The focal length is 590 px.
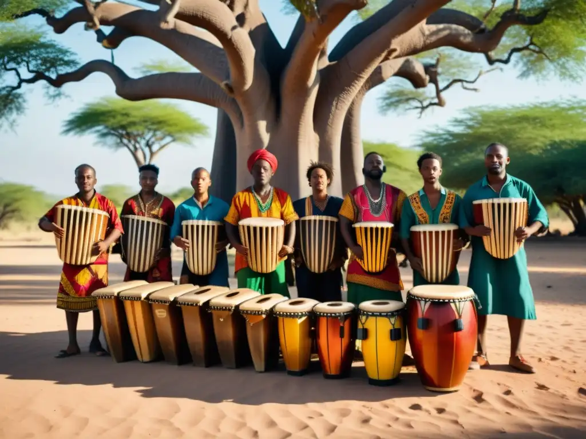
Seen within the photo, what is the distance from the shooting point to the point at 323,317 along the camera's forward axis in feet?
15.4

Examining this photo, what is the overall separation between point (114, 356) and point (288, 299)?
1.70 meters

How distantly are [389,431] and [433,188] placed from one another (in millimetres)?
2133

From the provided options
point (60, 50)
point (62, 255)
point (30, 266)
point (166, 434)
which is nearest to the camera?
point (166, 434)

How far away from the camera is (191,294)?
502 cm

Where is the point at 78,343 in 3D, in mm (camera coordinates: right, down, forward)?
(-2280, 1318, 6230)

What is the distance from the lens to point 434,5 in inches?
321

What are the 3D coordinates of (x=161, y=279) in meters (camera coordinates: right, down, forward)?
(-1.32, 0.60, 5.84)

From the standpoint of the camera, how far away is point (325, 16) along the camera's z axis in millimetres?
8062

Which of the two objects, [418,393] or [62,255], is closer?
[418,393]

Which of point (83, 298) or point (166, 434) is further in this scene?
point (83, 298)

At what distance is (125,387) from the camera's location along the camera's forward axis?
463 cm

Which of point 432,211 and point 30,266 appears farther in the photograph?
point 30,266

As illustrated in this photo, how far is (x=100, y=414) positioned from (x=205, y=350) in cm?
118

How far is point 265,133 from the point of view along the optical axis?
1047 centimetres

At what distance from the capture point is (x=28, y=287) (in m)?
11.3

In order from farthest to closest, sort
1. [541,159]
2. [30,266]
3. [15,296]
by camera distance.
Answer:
[541,159]
[30,266]
[15,296]

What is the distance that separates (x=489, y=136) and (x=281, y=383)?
1200 inches

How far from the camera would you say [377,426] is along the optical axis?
3826 millimetres

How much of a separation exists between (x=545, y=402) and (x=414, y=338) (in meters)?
1.02

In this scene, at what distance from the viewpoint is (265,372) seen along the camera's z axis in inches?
197

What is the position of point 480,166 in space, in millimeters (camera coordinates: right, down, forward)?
(8859, -2521, 27594)

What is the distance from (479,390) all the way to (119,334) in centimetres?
309
